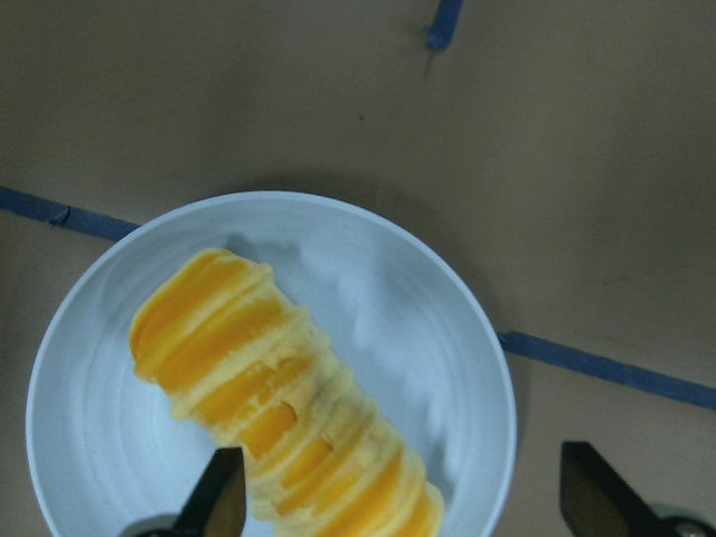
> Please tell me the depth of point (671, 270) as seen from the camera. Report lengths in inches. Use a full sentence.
Measured from the camera, point (671, 270) is 9.3 in away.
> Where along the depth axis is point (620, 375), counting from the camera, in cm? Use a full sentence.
Point (620, 375) is at a depth of 23.9 cm.
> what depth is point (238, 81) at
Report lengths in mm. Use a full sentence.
From where the picture was taken, point (238, 81) is about 226 mm away.
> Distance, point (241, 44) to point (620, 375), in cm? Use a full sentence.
distance from point (241, 44) to point (620, 375) is roughly 22.7 cm
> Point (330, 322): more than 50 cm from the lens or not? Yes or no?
no
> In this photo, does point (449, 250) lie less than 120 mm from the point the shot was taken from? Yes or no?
no
